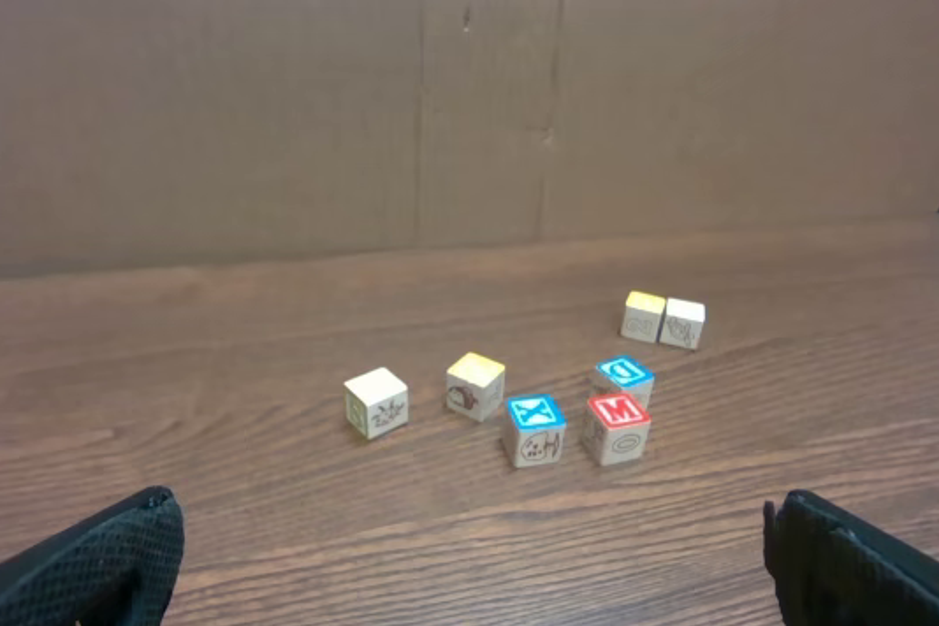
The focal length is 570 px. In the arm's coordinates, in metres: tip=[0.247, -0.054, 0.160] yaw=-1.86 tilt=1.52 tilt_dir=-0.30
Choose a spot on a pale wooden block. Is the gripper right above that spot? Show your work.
Pale wooden block: pixel (373, 389)
Spot straight below the gripper: below the image
Offset right in the image ≈ -0.052 m
Offset up in the image ≈ 0.227 m
Image right, in the arm's axes = (cos(yaw), sin(yaw)) = (cos(-1.86), sin(-1.86)) = (-0.285, -0.958)
Image up, in the arm's axes = (-sin(yaw), cos(yaw)) = (0.958, -0.285)
Move = offset right × image right + offset up × image up = -0.052 × (-0.285, -0.958) + 0.227 × (0.958, -0.285) = (0.232, -0.015) m
New position = tip + move = (0.247, -0.054) + (0.232, -0.015) = (0.479, -0.069) m
Distance to move = √(0.232² + (-0.015)²) = 0.232 m
Lined up (within 0.02 m)? 0.232 ≥ 0.02, so no
